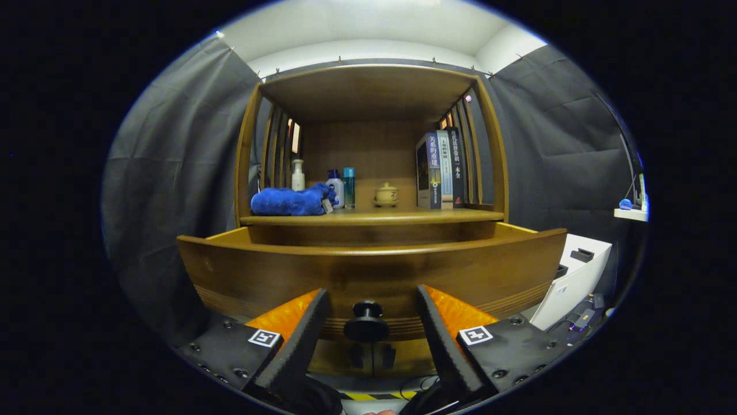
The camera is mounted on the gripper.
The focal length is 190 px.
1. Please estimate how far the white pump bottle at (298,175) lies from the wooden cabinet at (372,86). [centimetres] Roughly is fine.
They're about 40 centimetres apart.
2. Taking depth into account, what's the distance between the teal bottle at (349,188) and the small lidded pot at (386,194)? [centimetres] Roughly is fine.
~12 centimetres
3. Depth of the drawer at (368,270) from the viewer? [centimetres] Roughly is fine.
About 15 centimetres from the camera.
